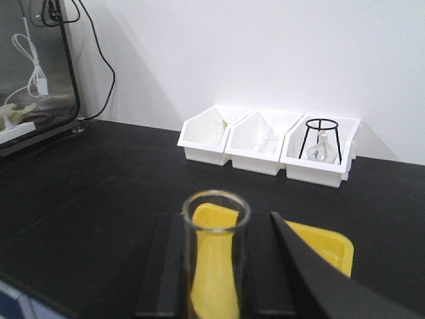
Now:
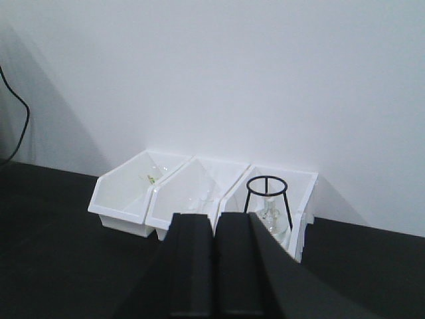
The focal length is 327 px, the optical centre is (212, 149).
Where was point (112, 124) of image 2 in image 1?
[187, 84]
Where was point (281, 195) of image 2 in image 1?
[333, 129]
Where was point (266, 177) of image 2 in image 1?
[320, 120]
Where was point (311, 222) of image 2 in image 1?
[354, 157]
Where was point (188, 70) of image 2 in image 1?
[257, 36]
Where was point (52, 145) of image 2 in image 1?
[131, 104]
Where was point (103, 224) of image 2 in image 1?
[187, 158]
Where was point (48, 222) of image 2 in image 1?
[142, 156]
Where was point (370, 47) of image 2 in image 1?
[408, 15]
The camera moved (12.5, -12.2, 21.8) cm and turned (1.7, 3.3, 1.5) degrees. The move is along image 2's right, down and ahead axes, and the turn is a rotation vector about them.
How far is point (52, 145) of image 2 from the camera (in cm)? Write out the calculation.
Match in image 1: (131, 104)
Lens distortion: small
With the camera's turn undone = (131, 104) rotated by (-1.7, -3.3, -1.5) degrees = (110, 116)
Parallax in x = 110 - 52 = 58 px
Pixels from centre = 110 - 212 = -102 px
Depth = (focal length * move right - pixels from centre * move ahead) / parallax = (327 * 12.5 - (-102) * 21.8) / 58 = (4087.5 - (-2223.6)) / 58 = 6311.1 / 58 = 108.8 cm
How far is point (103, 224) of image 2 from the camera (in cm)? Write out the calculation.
Match in image 1: (187, 158)
Lens distortion: small
With the camera's turn undone = (187, 158) rotated by (-1.7, -3.3, -1.5) degrees = (168, 169)
Parallax in x = 168 - 103 = 65 px
Pixels from centre = 168 - 212 = -44 px
Depth = (focal length * move right - pixels from centre * move ahead) / parallax = (327 * 12.5 - (-44) * 21.8) / 65 = (4087.5 - (-959.2)) / 65 = 5046.7 / 65 = 77.6 cm
